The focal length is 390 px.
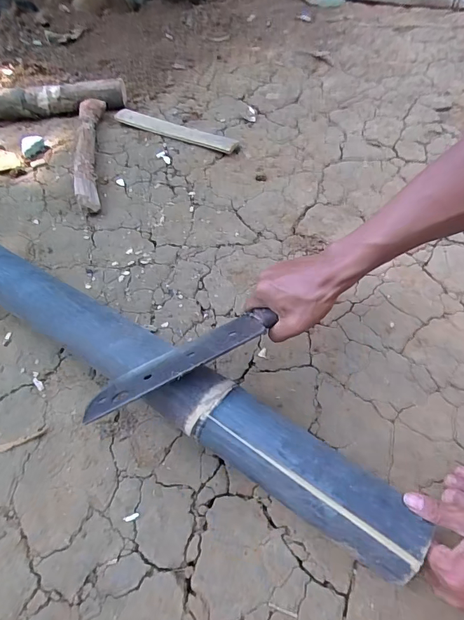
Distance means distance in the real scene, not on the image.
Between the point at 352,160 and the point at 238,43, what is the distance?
2.139ft

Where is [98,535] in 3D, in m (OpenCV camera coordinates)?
(-0.151, 0.254, 0.437)

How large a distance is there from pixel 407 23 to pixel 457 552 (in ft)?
4.314

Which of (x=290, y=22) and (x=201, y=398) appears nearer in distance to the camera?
(x=201, y=398)

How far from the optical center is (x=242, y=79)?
3.275 ft

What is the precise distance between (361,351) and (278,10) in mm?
1260

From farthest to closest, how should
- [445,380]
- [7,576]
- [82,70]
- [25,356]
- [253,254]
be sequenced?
[82,70] > [253,254] > [25,356] > [445,380] > [7,576]

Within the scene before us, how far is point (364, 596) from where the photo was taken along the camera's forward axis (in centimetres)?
39.0

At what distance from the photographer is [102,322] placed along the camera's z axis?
0.495 m

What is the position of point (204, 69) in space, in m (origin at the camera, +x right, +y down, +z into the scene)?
(-0.075, -0.653, 1.047)

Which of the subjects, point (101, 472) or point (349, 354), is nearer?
point (101, 472)

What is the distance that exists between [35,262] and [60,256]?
0.142 feet

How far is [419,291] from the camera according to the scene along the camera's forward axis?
59.5 cm

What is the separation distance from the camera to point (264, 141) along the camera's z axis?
849 mm

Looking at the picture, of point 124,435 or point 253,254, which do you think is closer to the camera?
point 124,435

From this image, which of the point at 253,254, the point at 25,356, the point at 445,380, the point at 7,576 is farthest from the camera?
the point at 253,254

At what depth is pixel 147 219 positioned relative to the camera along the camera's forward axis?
731mm

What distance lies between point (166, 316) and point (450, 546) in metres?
0.442

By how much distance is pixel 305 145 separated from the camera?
0.825 metres

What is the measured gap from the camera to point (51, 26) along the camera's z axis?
1285 millimetres

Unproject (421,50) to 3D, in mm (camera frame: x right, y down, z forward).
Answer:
(490, -671, 1000)

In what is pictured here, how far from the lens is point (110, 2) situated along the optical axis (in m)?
1.383

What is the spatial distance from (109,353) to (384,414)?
13.93 inches
